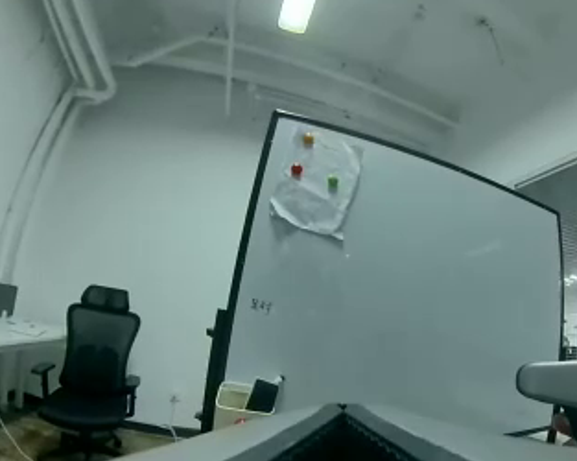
Compute the depth of the spot at 141,203 in camera coordinates.
2.38 metres.
Compute the depth of the spot at 308,35 in camera coordinates.
2.45 metres.
Compute the depth of the spot at 454,166 in camera coordinates.
0.84 metres.
Compute the depth of the spot at 205,307 in camera coordinates.
2.25 metres.
Compute the depth of the spot at 129,141 in camera coordinates.
2.51 metres.
Compute the depth of the spot at 244,277 in camera coordinates.
0.67 metres.
Let me know the depth of the spot at 467,412.
0.61 metres.
So how far is the spot at 467,412 from the spot at 244,277?
0.76 metres.
